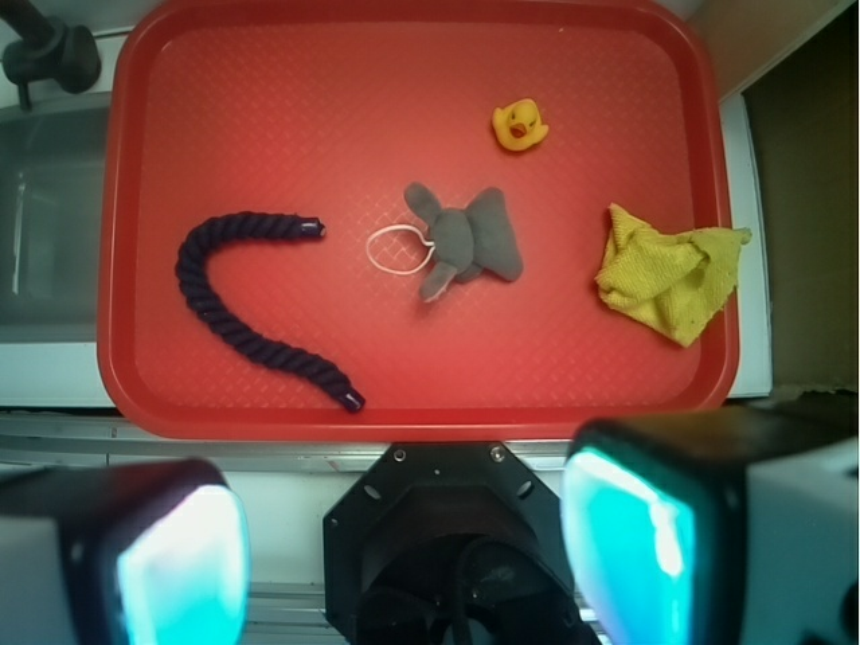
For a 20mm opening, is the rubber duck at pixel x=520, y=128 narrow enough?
no

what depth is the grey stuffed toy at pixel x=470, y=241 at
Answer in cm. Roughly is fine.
27cm

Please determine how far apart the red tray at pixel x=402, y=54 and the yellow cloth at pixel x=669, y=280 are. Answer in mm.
231mm

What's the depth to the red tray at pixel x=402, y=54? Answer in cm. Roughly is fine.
29cm

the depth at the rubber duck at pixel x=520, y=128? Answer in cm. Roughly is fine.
29cm

